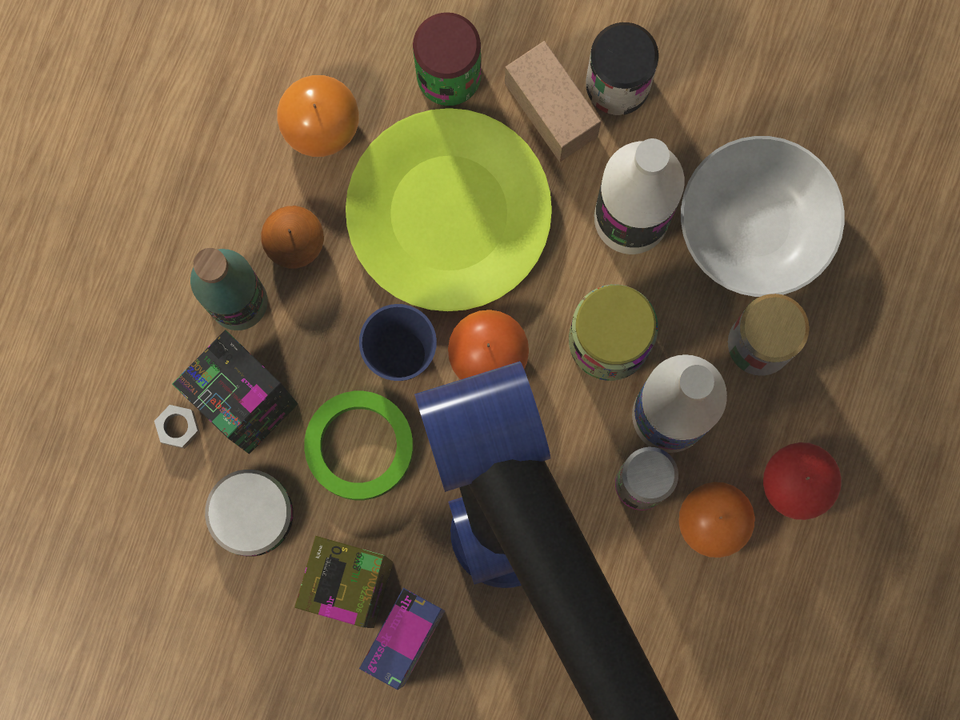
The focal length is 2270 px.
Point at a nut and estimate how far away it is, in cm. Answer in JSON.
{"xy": [164, 421], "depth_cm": 225.7}
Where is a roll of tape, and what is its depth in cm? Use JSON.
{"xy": [340, 408], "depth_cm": 225.4}
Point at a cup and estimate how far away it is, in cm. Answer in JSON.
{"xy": [398, 342], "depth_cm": 228.2}
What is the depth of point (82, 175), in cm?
230.8
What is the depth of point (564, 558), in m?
1.809
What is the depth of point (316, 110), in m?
2.238
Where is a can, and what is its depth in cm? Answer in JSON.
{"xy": [249, 513], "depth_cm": 223.1}
